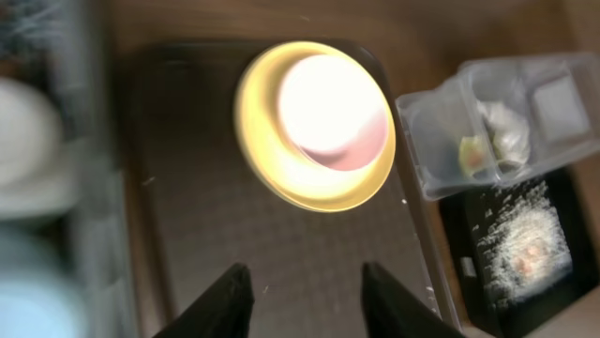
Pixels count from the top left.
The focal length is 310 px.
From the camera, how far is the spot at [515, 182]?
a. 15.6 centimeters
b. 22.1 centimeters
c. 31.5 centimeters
c. 31.5 centimeters
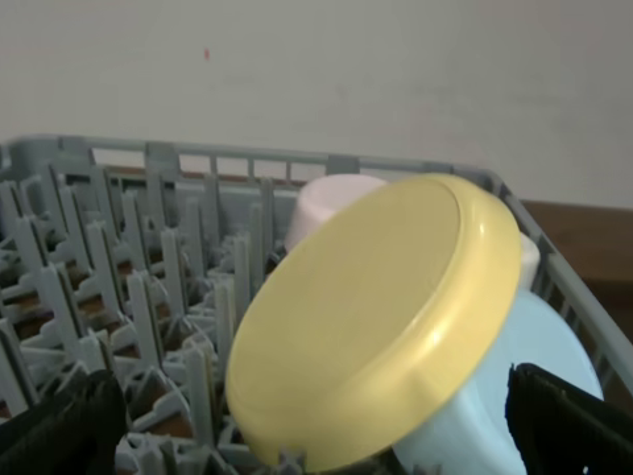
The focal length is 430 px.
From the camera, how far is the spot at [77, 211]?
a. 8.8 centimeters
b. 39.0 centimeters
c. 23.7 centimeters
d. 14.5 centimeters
b. 39.0 centimeters
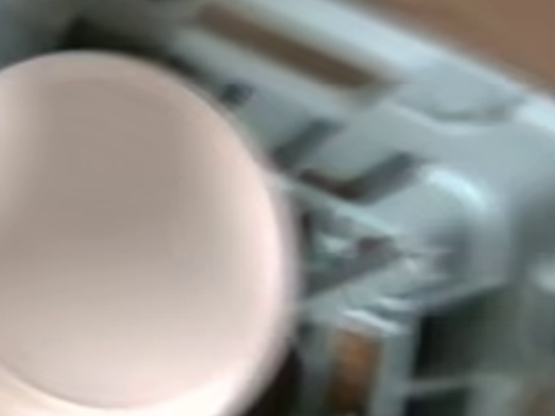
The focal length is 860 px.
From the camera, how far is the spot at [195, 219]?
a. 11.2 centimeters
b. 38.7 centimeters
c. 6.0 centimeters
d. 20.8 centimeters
d. 20.8 centimeters
